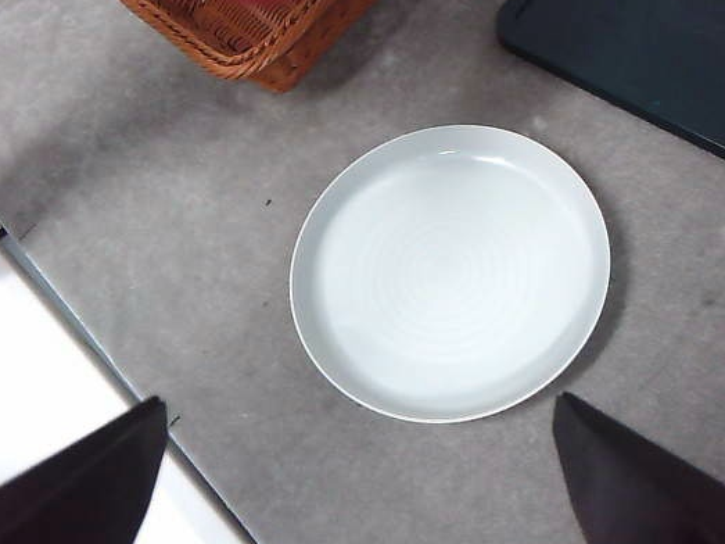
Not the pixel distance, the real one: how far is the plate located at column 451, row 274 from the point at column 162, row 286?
20.7 cm
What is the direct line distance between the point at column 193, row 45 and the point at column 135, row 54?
14.8 cm
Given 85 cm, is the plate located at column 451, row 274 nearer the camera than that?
yep
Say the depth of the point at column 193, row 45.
43.5 cm
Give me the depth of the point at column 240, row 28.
51.0 cm
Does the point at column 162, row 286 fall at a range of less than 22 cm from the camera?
nope
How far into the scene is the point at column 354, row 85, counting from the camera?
45.8 cm
